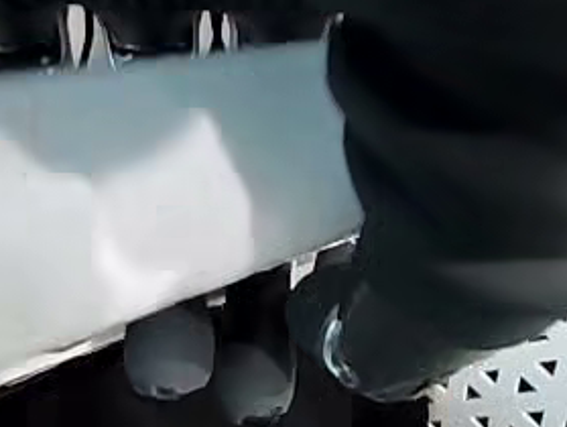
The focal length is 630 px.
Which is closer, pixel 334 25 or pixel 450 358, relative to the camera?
pixel 334 25

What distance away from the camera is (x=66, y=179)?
0.07 meters

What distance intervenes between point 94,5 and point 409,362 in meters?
0.07

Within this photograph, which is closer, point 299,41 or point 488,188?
point 488,188

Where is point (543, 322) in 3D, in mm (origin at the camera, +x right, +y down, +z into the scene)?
(30, 13, 76)

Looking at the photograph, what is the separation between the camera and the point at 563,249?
66 millimetres

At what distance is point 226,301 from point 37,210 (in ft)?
0.18

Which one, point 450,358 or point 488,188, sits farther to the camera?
point 450,358

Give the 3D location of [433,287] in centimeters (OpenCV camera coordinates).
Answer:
(1.8, 0.9, 7.9)

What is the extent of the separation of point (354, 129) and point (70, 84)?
3.2cm

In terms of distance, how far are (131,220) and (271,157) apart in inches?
0.85

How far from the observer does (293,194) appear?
0.09m

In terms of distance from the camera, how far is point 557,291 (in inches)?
2.77

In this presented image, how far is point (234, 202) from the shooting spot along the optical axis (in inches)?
3.24

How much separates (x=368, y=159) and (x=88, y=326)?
0.127 feet

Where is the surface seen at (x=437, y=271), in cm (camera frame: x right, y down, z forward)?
(1.8, 0.7, 7.6)

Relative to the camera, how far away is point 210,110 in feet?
0.26

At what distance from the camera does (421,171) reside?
0.224ft

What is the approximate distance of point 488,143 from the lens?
2.50 inches

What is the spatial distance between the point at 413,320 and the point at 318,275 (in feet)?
0.08

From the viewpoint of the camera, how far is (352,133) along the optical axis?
7.7cm
